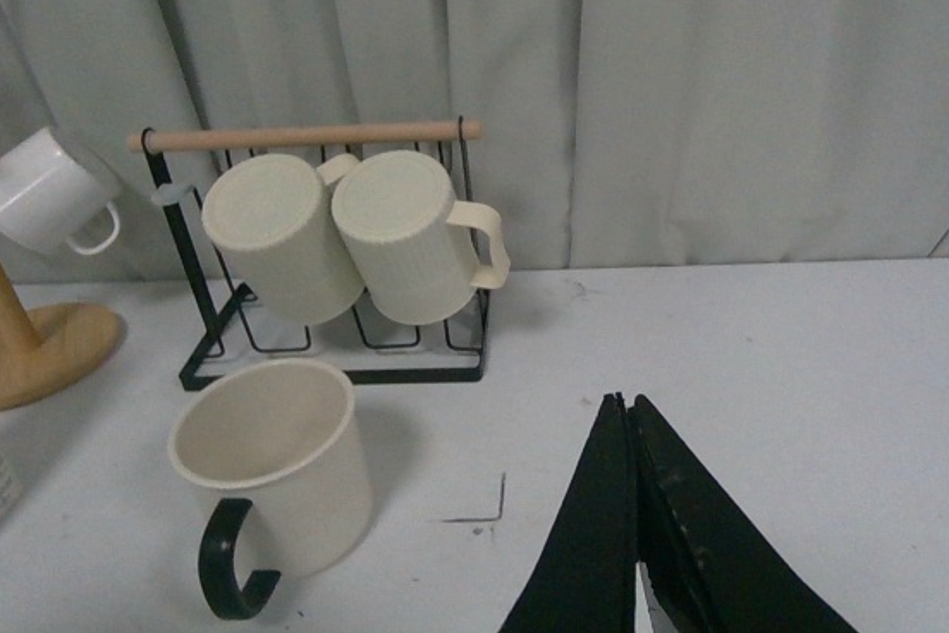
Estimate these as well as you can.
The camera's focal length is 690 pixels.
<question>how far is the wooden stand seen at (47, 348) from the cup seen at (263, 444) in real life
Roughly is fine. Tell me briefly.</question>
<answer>Just about 26cm.</answer>
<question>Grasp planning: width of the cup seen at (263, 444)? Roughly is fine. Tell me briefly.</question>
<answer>About 8cm across.</answer>
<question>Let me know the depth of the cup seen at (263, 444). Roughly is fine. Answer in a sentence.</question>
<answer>That's 41cm.</answer>
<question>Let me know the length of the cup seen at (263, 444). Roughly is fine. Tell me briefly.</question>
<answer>Estimated 12cm.</answer>
